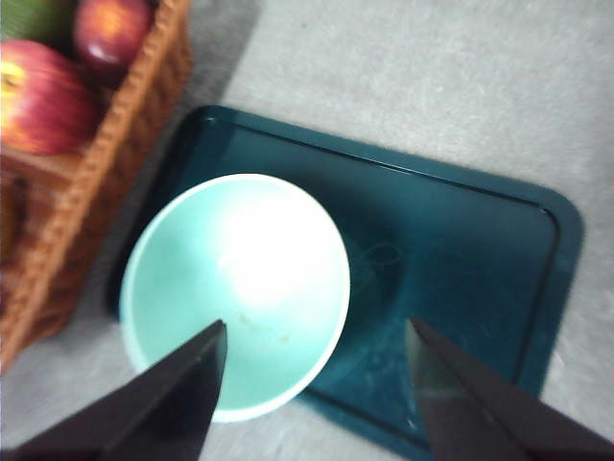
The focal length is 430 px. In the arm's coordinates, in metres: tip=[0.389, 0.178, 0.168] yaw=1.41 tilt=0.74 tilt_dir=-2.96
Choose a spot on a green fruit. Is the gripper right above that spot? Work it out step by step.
Green fruit: at (43, 21)
Going straight down, the gripper lands at: (384, 353)
Error right in the picture ≈ -0.210 m
Error up in the picture ≈ 0.215 m
Picture right, in the arm's axes = (cos(yaw), sin(yaw)) = (cos(1.41), sin(1.41)) = (0.160, 0.987)
Picture up, in the arm's axes = (-sin(yaw), cos(yaw)) = (-0.987, 0.160)
Move = error right · picture right + error up · picture up = -0.210 · (0.160, 0.987) + 0.215 · (-0.987, 0.160) = (-0.246, -0.173) m
Goal = tip + move = (0.389, 0.178) + (-0.246, -0.173) = (0.143, 0.005) m
Length of the move = √((-0.246)² + (-0.173)²) = 0.301 m
Lined up (within 0.02 m)? 0.301 ≥ 0.02, so no
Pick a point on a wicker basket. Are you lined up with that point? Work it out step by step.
Wicker basket: at (43, 285)
Going straight down, the gripper lands at: (384, 353)
Error right in the picture ≈ -0.179 m
Error up in the picture ≈ 0.035 m
Picture right, in the arm's axes = (cos(yaw), sin(yaw)) = (cos(1.41), sin(1.41)) = (0.160, 0.987)
Picture up, in the arm's axes = (-sin(yaw), cos(yaw)) = (-0.987, 0.160)
Move = error right · picture right + error up · picture up = -0.179 · (0.160, 0.987) + 0.035 · (-0.987, 0.160) = (-0.063, -0.171) m
Goal = tip + move = (0.389, 0.178) + (-0.063, -0.171) = (0.326, 0.007) m
Length of the move = √((-0.063)² + (-0.171)²) = 0.182 m
Lined up (within 0.02 m)? 0.182 ≥ 0.02, so no
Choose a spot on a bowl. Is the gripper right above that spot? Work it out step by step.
Bowl: at (244, 250)
Going straight down, the gripper lands at: (384, 353)
Error right in the picture ≈ -0.081 m
Error up in the picture ≈ 0.062 m
Picture right, in the arm's axes = (cos(yaw), sin(yaw)) = (cos(1.41), sin(1.41)) = (0.160, 0.987)
Picture up, in the arm's axes = (-sin(yaw), cos(yaw)) = (-0.987, 0.160)
Move = error right · picture right + error up · picture up = -0.081 · (0.160, 0.987) + 0.062 · (-0.987, 0.160) = (-0.074, -0.070) m
Goal = tip + move = (0.389, 0.178) + (-0.074, -0.070) = (0.315, 0.108) m
Length of the move = √((-0.074)² + (-0.070)²) = 0.102 m
Lined up (within 0.02 m)? 0.102 ≥ 0.02, so no
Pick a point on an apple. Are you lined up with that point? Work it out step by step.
Apple: at (50, 108)
Going straight down, the gripper lands at: (384, 353)
Error right in the picture ≈ -0.194 m
Error up in the picture ≈ 0.148 m
Picture right, in the arm's axes = (cos(yaw), sin(yaw)) = (cos(1.41), sin(1.41)) = (0.160, 0.987)
Picture up, in the arm's axes = (-sin(yaw), cos(yaw)) = (-0.987, 0.160)
Move = error right · picture right + error up · picture up = -0.194 · (0.160, 0.987) + 0.148 · (-0.987, 0.160) = (-0.177, -0.168) m
Goal = tip + move = (0.389, 0.178) + (-0.177, -0.168) = (0.212, 0.010) m
Length of the move = √((-0.177)² + (-0.168)²) = 0.244 m
Lined up (within 0.02 m)? 0.244 ≥ 0.02, so no
